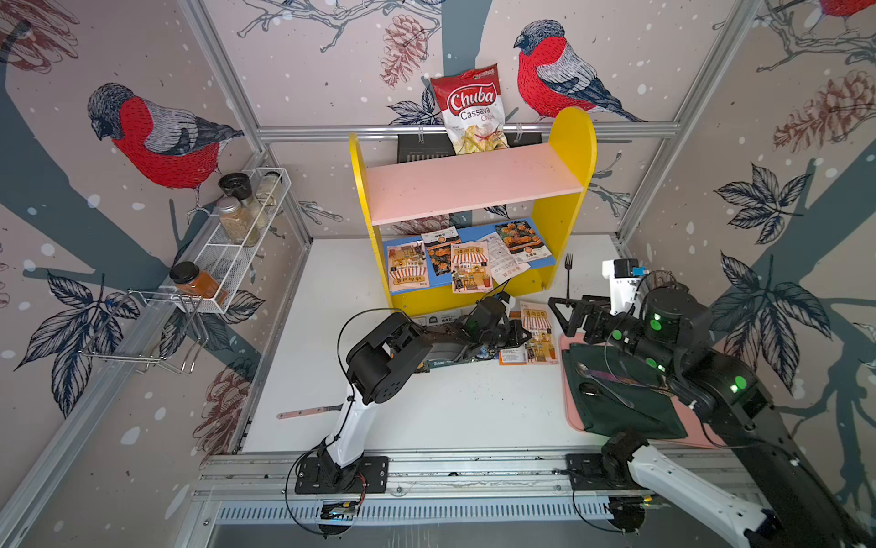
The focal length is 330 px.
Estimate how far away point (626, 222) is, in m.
1.22
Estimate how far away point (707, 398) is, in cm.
41.0
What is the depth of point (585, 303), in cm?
53.2
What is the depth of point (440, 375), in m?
0.90
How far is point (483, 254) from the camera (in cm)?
97.5
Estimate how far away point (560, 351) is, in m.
0.93
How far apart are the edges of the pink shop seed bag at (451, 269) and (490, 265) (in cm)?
11.2
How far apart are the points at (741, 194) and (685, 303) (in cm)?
54.3
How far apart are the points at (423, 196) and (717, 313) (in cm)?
80.3
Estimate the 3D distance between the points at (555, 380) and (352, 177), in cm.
71.5
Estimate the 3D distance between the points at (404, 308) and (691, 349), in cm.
74.5
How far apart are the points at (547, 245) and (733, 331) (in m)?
0.49
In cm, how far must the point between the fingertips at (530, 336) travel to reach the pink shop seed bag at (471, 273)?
23.8
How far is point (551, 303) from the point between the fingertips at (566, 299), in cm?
5.2
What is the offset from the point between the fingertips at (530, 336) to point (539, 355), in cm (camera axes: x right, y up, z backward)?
2.4, -5.0, 0.5
